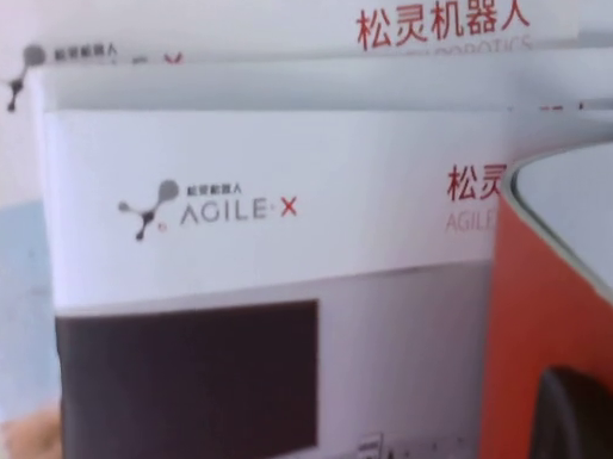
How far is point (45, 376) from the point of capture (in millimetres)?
211

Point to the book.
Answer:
(559,316)

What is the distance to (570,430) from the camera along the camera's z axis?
9.4 cm

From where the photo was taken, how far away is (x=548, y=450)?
0.351ft

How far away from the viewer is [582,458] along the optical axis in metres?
0.09

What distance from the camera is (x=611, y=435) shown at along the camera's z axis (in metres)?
0.09

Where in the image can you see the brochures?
(249, 280)
